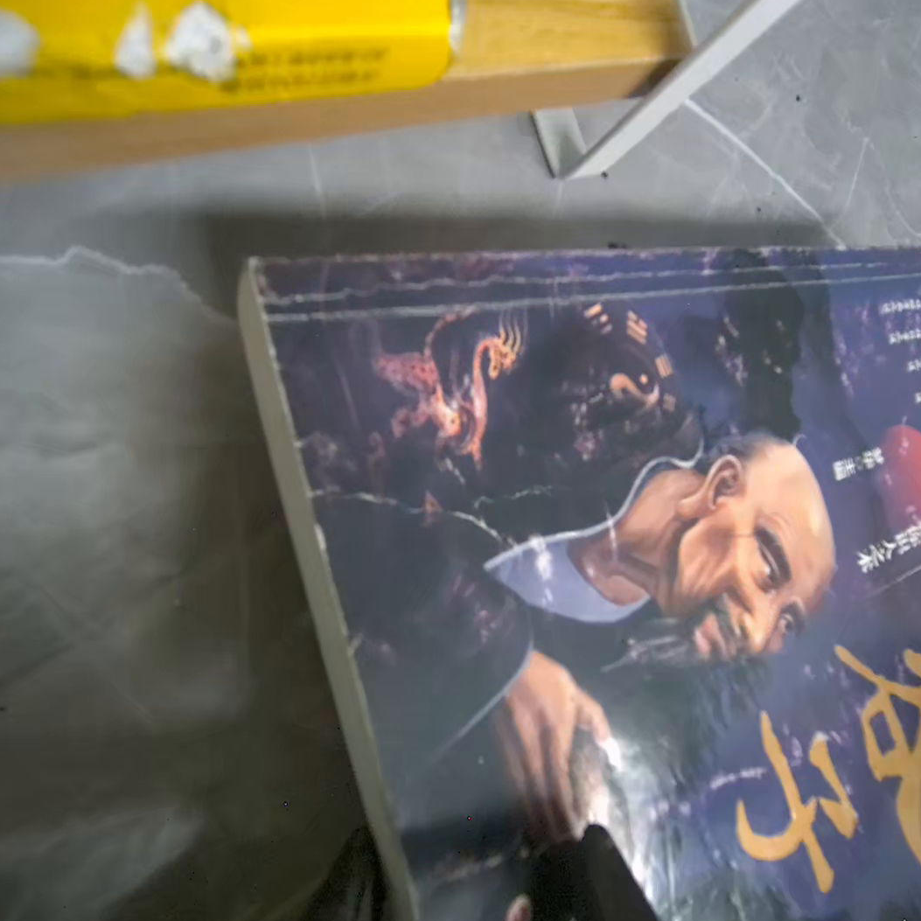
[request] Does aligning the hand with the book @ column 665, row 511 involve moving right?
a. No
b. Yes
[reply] b.
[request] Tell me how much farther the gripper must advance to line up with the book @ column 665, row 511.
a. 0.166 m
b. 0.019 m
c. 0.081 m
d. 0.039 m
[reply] d.
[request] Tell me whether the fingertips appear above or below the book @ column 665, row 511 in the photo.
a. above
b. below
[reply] b.
